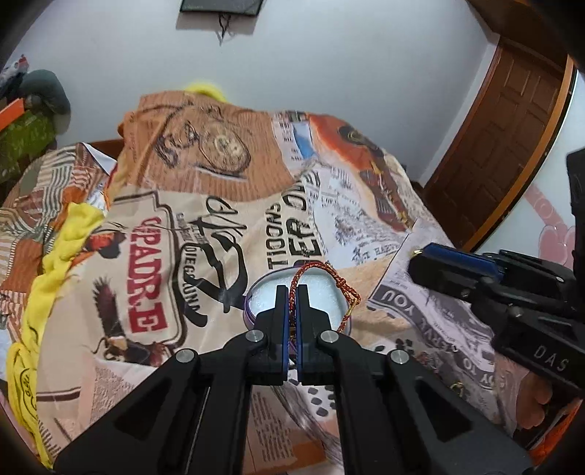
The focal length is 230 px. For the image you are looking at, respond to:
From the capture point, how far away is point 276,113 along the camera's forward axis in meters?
0.68

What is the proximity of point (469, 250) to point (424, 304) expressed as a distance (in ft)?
3.81

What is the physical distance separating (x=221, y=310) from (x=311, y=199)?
0.22 meters

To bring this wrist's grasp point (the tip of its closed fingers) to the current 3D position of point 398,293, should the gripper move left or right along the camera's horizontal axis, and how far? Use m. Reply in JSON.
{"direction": "right", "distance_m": 0.118}

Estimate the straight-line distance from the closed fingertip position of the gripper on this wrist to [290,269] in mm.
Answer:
87

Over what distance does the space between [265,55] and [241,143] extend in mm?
862

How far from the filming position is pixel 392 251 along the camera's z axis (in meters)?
0.28

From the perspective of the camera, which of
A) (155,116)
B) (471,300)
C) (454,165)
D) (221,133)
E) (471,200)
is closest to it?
(471,300)

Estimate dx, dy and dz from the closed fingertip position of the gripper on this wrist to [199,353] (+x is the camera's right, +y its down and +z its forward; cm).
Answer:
(-8.3, 7.0, 3.7)

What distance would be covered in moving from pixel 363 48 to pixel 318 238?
1.38 meters

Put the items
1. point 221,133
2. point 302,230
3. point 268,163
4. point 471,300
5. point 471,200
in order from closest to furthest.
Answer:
point 471,300, point 302,230, point 221,133, point 268,163, point 471,200

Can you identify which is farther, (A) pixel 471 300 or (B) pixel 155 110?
(B) pixel 155 110

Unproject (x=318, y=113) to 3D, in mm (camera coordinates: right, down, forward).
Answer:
(161, -776, 1274)

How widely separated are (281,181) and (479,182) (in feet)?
5.99

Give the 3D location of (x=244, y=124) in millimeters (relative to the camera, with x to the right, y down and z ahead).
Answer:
(-133, -298, 543)

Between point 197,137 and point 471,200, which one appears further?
point 471,200

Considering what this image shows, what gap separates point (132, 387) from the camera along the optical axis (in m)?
0.12

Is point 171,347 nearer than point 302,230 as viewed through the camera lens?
Yes

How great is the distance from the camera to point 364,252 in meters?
0.29

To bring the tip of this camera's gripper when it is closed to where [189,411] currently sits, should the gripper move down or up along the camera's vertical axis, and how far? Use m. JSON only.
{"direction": "down", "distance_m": 0.019}

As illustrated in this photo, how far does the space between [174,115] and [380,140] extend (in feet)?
5.21

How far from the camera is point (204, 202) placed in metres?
0.36

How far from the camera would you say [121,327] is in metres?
0.14

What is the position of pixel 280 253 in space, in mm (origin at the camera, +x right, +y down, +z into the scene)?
(-15, 21, 261)

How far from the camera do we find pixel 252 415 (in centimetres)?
13.6

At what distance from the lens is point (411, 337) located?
0.18m

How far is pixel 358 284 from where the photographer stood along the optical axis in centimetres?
25.4
